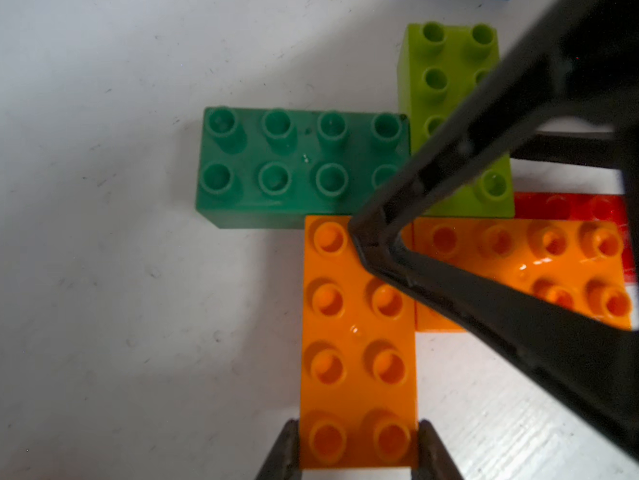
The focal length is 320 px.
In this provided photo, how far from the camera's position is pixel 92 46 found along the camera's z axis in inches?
6.19

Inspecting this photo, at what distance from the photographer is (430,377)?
0.391 feet

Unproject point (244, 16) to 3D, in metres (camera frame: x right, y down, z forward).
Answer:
(-0.033, -0.096, 0.157)

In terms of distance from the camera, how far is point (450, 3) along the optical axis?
0.507 ft

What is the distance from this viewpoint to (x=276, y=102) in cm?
14.7

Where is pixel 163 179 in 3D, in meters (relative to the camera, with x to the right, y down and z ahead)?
(-0.062, -0.023, 0.142)

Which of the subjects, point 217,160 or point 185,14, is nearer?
point 217,160

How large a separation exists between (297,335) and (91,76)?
13.7 cm

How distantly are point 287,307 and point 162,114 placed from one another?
94 mm

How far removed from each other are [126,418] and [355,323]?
0.094m

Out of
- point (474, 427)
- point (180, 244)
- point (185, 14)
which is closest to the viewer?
point (474, 427)

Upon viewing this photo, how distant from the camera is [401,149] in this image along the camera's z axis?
99 mm

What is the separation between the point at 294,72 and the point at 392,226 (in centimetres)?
10.9

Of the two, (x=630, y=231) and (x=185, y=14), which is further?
(x=185, y=14)

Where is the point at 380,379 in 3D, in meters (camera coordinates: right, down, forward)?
(0.017, 0.035, 0.084)

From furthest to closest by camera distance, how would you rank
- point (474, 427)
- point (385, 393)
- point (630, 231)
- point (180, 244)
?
point (180, 244)
point (474, 427)
point (385, 393)
point (630, 231)

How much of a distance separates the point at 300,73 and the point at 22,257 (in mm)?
130

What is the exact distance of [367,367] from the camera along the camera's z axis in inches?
3.40

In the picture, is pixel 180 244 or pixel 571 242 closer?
pixel 571 242

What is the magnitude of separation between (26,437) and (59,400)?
15mm

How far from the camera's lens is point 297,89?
0.486 ft

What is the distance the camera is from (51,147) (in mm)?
148

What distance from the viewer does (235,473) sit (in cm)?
11.7
